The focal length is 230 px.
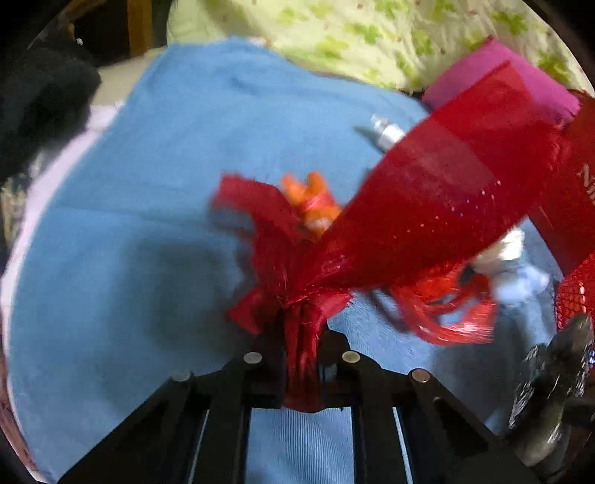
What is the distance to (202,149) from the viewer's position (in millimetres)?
210

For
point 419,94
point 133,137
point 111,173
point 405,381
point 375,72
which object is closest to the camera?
point 405,381

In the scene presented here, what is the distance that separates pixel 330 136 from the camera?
0.244m

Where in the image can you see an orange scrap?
(312, 203)

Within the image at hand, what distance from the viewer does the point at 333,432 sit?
0.100 metres

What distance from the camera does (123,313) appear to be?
119mm

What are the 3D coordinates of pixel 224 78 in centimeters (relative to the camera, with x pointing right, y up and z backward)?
(-13.1, 32.2, -30.9)

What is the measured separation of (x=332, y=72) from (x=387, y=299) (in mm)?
610

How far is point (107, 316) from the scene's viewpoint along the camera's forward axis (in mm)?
115

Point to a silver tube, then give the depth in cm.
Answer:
(386,132), 21.5 cm

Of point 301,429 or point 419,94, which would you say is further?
point 419,94

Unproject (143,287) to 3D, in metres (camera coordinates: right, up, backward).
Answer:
(-0.106, -0.023, -0.130)

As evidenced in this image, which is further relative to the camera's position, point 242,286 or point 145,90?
point 145,90

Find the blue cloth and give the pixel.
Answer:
(148, 223)

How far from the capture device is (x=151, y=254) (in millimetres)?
144

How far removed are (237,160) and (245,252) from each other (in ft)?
0.345

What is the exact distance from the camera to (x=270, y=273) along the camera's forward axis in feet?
0.375

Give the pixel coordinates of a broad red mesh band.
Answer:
(446,178)

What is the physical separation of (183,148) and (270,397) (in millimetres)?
247

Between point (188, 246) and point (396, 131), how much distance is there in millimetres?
247

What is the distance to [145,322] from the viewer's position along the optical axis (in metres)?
0.119
